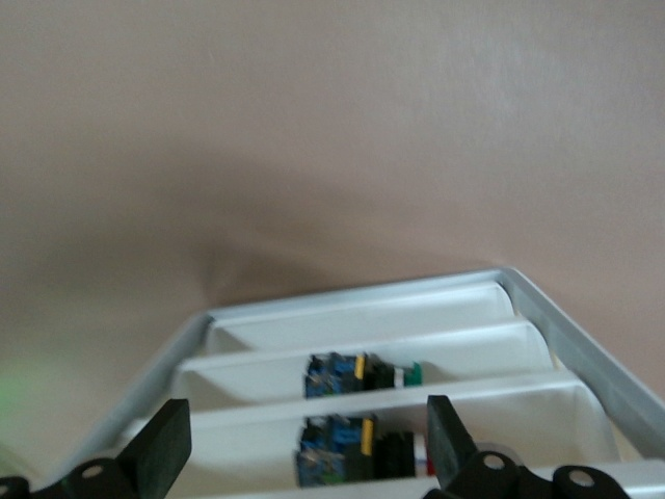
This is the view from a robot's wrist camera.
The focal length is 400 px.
Looking at this photo, what's the depth of pixel [191, 235]?
[A] 35.9 centimetres [B] 60.5 centimetres
=> A
Would you say pixel [631, 53] lies more than 60 centimetres from where the camera is?
[A] Yes [B] No
=> B
How far is pixel [346, 335] located from pixel [108, 60]?
[A] 62.6 centimetres [B] 134.0 centimetres [C] 29.2 centimetres
=> C
distance pixel [191, 235] and pixel [115, 202]
[A] 1.7 centimetres [B] 3.5 centimetres [C] 7.3 centimetres [D] 0.8 centimetres
=> C
Pixel [525, 469] — depth?
[A] 2.0 centimetres [B] 6.0 centimetres [C] 10.5 centimetres [D] 3.5 centimetres
=> C
Distance from pixel [631, 53] to pixel [525, 469]?
[A] 15.7 centimetres [B] 31.3 centimetres
=> B
